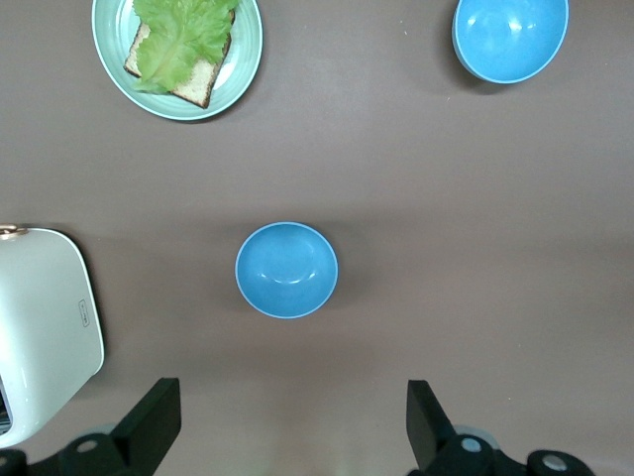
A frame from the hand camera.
Operator: Camera distance of point <436, 90>, in cm? Reply in plain English.
Robot: 50.3 centimeters or so.
Operator: Which is the far one, point <225, 47> or point <575, 335>? Reply in plain English.
Robot: Point <575, 335> lies farther out.
Operator: what is distance between point <61, 145> and point <221, 351>
I need it in cm. Reply in plain English.
Robot: Roughly 36.0 centimeters in a straight line.
Operator: What is the depth value of point <61, 145>, in cm? Reply in plain English.
Robot: It's about 50.0 centimeters away.
